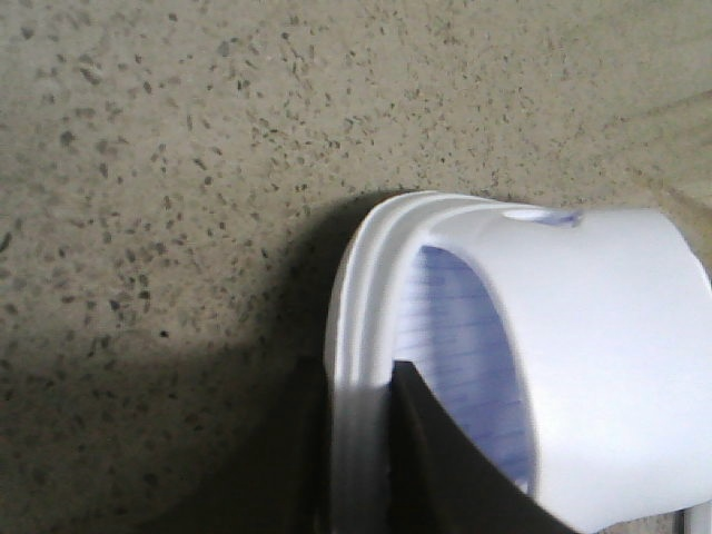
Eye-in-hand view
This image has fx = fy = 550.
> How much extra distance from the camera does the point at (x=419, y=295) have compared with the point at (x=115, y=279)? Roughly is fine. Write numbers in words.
three centimetres
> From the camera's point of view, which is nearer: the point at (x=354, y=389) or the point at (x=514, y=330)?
the point at (x=354, y=389)
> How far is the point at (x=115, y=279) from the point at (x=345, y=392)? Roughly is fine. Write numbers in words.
five centimetres
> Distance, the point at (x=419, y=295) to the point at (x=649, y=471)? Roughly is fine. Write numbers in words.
seven centimetres
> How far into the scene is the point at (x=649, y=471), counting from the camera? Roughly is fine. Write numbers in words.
fourteen centimetres
